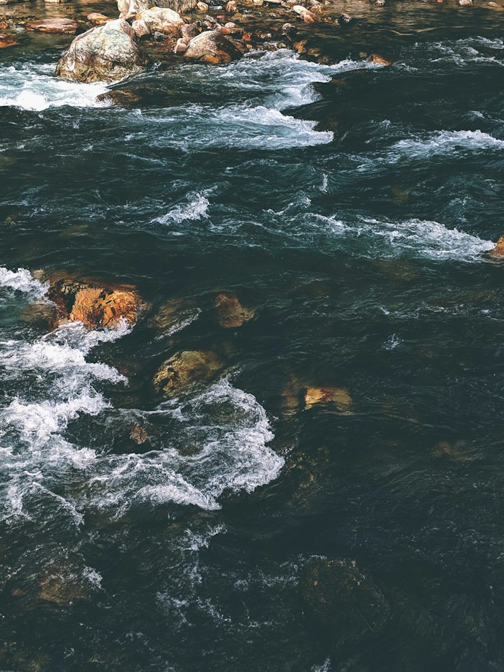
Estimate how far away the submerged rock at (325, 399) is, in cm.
598.8
